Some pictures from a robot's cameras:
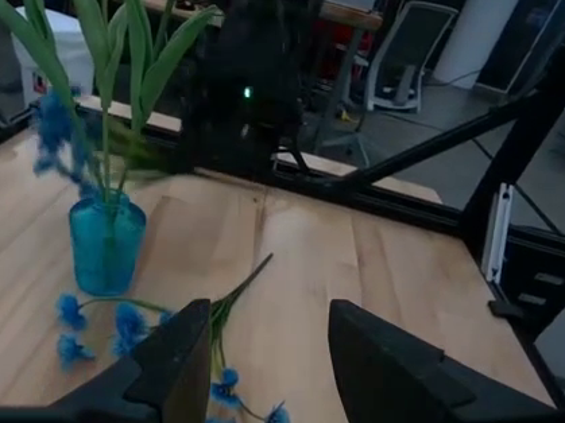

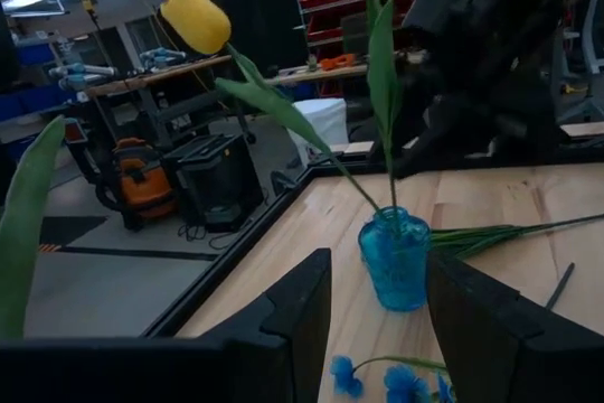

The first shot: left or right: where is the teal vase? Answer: left
